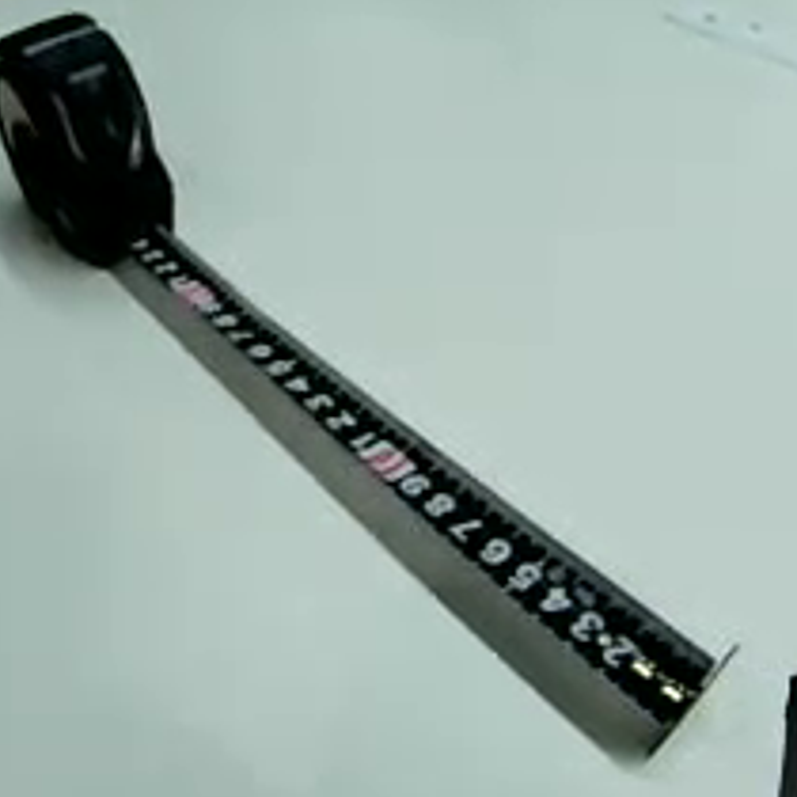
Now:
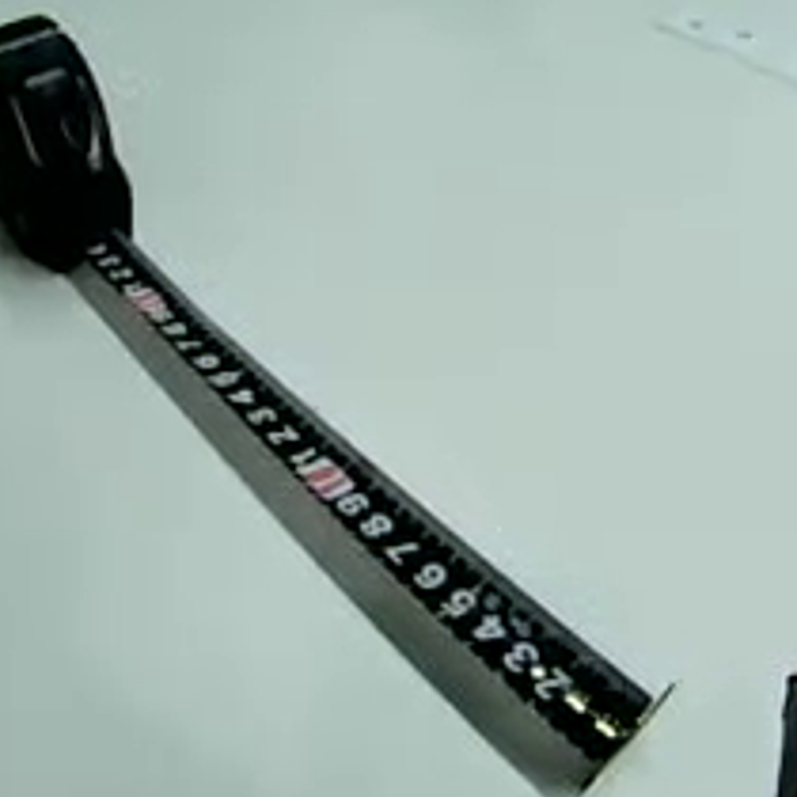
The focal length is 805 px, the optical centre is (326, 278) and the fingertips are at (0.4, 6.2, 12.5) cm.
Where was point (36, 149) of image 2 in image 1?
[78, 145]
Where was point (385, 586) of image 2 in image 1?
[451, 562]
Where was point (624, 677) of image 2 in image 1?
[688, 642]
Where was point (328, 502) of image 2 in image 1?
[391, 484]
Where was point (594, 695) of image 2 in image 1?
[660, 660]
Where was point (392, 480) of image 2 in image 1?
[453, 461]
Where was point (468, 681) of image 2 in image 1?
[536, 652]
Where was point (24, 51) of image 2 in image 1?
[64, 47]
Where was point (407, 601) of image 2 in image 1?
[474, 576]
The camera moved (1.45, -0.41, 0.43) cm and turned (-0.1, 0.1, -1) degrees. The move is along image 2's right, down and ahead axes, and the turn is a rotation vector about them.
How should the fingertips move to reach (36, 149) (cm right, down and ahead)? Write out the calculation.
In image 1: (78, 145)
Lens distortion: too large to triangulate
Depth ≈ 27.5 cm
Right of the camera ≈ -10.5 cm
Down from the camera ≈ -4.6 cm
Offset = (right, down, depth) − fingertips = (-10.5, -4.6, 27.5) − (0.4, 6.2, 12.5) = (-10.9, -10.8, 15.0) cm
Between the fingers? no
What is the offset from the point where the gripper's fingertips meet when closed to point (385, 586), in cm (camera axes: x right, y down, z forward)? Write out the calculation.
In image 1: (451, 562)
Lens distortion: large, but it has little effect on this depth
Without the rotation = (451, 562) rotated by (0.1, -0.1, 1) degrees = (445, 562)
Parallax in x = 445 − 385 = 60 px
Pixels from centre = 445 − 326 = 119 px
Depth = (focal length × move right − pixels from centre × move ahead) ÷ parallax = (805 × 1.45 − 119 × 0.43) ÷ 60 = (1167.25 − 51.17) ÷ 60 = 1116.08 ÷ 60 = 18.6 cm
Right of the camera ≈ 1.4 cm
Down from the camera ≈ 7.6 cm
Offset = (right, down, depth) − fingertips = (1.4, 7.6, 18.6) − (0.4, 6.2, 12.5) = (1.0, 1.4, 6.1) cm
Between the fingers? no
